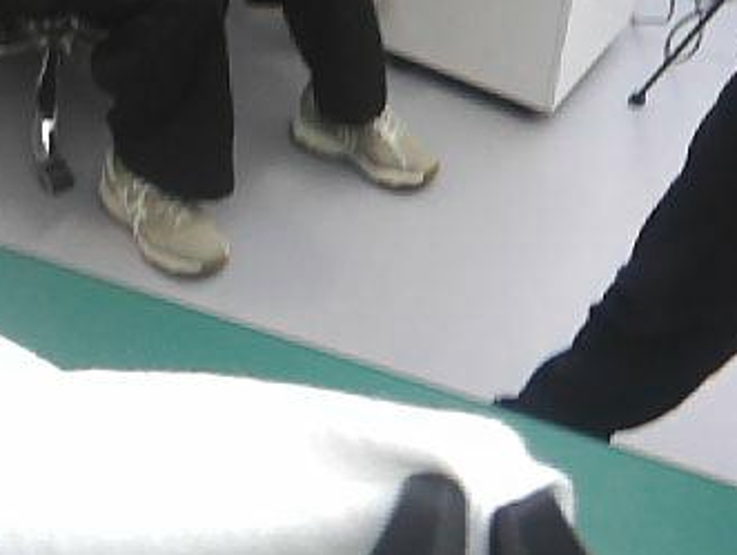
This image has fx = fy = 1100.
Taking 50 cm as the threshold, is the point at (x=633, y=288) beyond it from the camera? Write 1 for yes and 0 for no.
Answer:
1
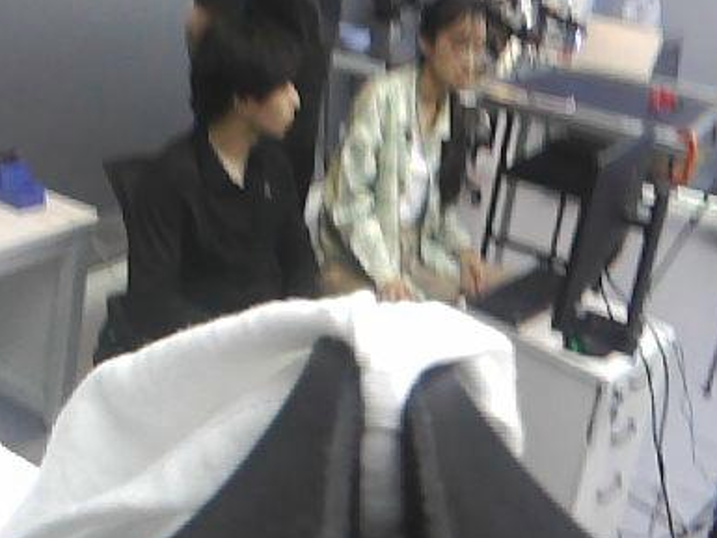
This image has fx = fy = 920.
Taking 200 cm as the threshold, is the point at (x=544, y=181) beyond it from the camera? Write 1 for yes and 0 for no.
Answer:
1
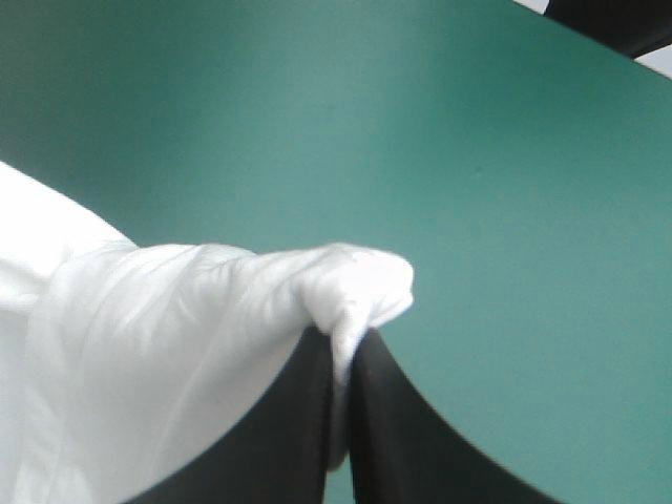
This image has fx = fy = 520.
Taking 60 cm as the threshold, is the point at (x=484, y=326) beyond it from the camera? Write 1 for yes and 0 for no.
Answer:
0
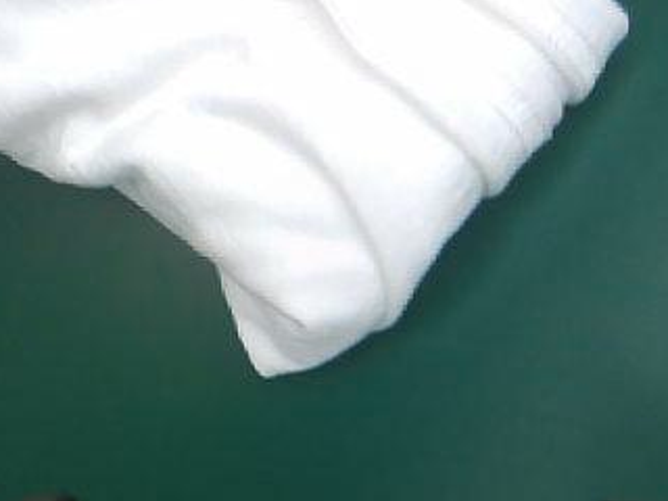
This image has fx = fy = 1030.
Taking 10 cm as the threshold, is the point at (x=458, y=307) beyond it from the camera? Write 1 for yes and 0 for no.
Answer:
1
